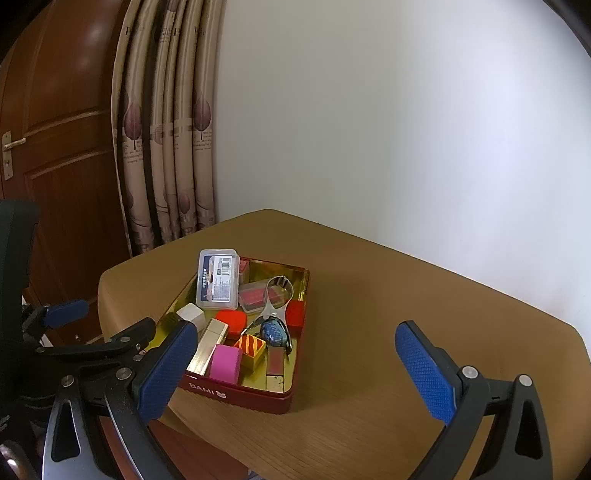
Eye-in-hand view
does point 462,165 sit further than 30 centimeters away from the lens
True or false?
True
Can you tell me which is farther away, point 327,272 or point 121,349?
point 327,272
So how far away from us is point 382,126 in this picture? (in cm) Digits only.
53.6
checking depth order, point 333,372 or point 122,101 nearer the camera?
point 333,372
Find the distance between point 136,142 and the camera. (in cm) Digits only.
65.5
